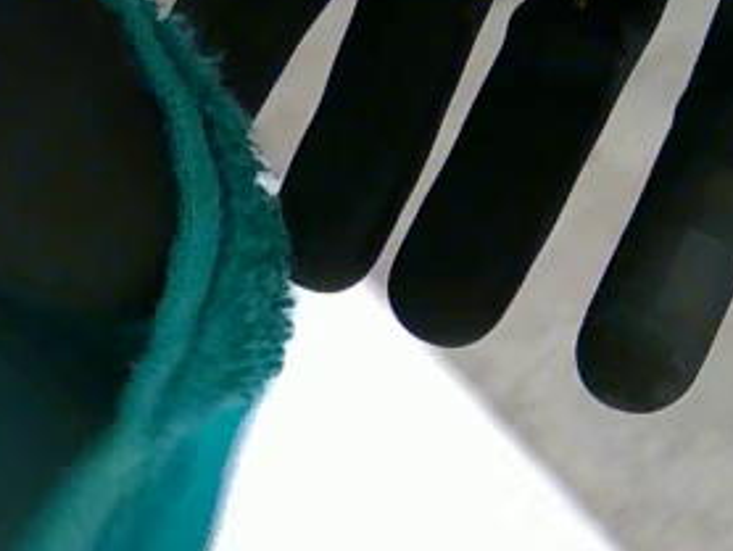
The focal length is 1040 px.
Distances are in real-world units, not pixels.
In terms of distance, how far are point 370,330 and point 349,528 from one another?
0.23 metres

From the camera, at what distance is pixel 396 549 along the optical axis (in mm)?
343

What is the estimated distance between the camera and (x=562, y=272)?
1.952 ft

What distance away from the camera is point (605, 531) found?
601 millimetres

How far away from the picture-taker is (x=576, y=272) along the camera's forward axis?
23.33 inches

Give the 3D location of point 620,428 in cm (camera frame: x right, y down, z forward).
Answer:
(14.5, 8.8, 59.5)

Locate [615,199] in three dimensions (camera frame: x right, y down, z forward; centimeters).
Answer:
(13.6, -4.1, 58.5)

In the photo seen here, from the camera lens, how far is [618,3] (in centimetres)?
13.4

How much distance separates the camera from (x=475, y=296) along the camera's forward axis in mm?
134

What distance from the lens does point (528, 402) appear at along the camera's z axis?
61.0cm

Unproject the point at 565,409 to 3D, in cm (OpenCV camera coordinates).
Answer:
(11.5, 7.8, 60.3)

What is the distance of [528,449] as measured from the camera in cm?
61.1

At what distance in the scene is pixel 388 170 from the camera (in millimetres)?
136

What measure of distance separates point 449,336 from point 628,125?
0.47 metres
